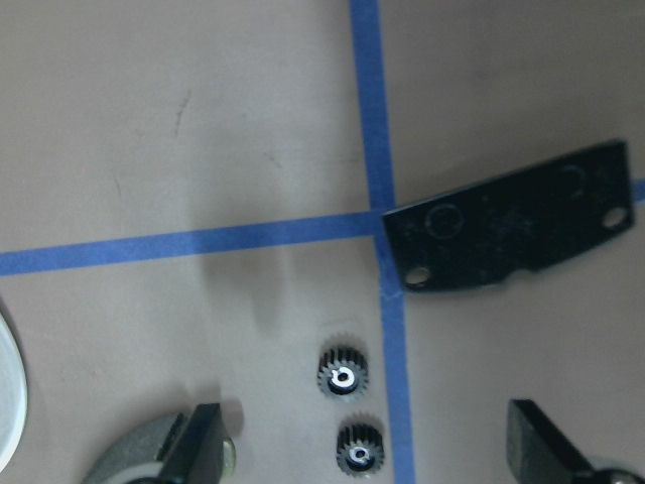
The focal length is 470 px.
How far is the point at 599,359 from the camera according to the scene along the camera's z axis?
0.687 ft

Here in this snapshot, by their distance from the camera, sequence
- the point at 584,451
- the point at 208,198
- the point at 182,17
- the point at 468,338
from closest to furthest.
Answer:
the point at 182,17
the point at 208,198
the point at 468,338
the point at 584,451

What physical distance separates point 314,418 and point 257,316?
0.06 m

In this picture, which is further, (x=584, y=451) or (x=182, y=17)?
(x=584, y=451)

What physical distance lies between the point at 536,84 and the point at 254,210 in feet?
0.38

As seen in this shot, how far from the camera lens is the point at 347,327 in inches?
8.03

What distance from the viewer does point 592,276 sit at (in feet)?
0.64

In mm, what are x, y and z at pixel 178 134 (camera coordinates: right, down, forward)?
(-57, -41, 177)

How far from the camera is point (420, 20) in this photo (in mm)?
164

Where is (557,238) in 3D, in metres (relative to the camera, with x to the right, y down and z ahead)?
(0.088, -0.002, 0.183)

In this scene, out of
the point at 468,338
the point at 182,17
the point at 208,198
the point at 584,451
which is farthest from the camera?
the point at 584,451

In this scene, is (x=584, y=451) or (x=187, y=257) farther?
(x=584, y=451)

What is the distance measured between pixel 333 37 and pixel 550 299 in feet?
0.45

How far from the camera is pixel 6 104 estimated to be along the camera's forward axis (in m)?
0.17

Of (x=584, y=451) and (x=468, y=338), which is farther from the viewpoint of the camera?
(x=584, y=451)

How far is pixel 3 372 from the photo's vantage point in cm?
20.7

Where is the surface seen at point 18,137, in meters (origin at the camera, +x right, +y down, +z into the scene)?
(-0.118, -0.040, 0.177)

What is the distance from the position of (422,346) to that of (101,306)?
0.14 metres

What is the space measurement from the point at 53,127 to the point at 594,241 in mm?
212

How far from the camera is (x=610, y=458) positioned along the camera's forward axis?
0.742 feet

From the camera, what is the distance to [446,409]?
218 mm

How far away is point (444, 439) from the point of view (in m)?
0.22

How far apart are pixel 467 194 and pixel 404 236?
28 millimetres
